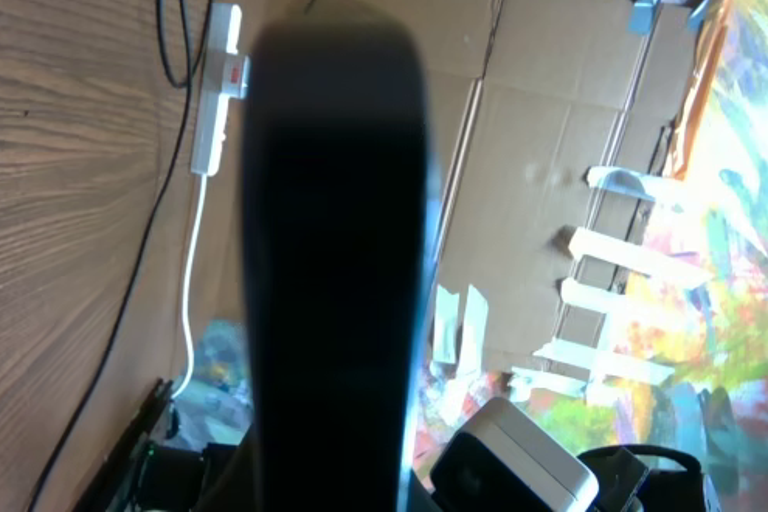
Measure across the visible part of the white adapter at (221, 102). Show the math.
Actual size ≈ 20.4 cm
Opposite edges: (212, 175), (234, 6)
Size in the image = √((234 - 212)² + (175 - 6)²) = 170 px
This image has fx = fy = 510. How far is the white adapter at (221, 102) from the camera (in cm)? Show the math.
Distance from the camera = focal length × actual size / size in the image = 510 × 20.4 / 170 = 61.2 cm
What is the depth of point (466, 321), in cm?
114.0
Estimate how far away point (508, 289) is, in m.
1.125
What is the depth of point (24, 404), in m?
0.319
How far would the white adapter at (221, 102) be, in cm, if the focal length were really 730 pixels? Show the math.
Distance from the camera = focal length × actual size / size in the image = 730 × 20.4 / 170 = 87.6 cm
